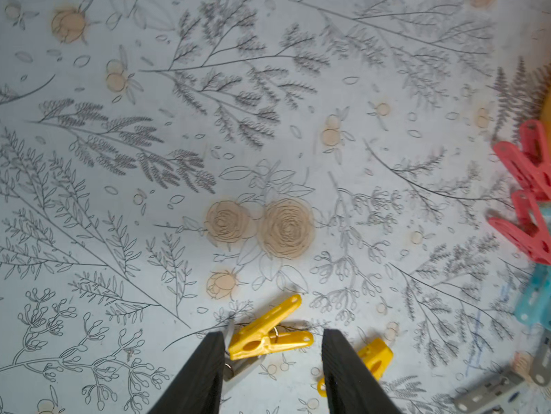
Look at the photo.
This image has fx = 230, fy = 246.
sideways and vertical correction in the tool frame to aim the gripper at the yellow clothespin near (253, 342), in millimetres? 10 mm to the left, then 51 mm down
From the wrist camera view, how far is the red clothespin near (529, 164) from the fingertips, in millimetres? roughly 207 mm
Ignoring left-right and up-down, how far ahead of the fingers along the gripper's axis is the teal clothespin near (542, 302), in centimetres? roughly 5.9 cm
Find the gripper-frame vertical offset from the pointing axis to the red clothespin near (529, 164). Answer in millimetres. 40 mm up
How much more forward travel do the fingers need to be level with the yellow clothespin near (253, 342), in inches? roughly 1.3 in
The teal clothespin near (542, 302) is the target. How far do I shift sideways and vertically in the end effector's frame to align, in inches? 7.9 in to the right, then 1.9 in down
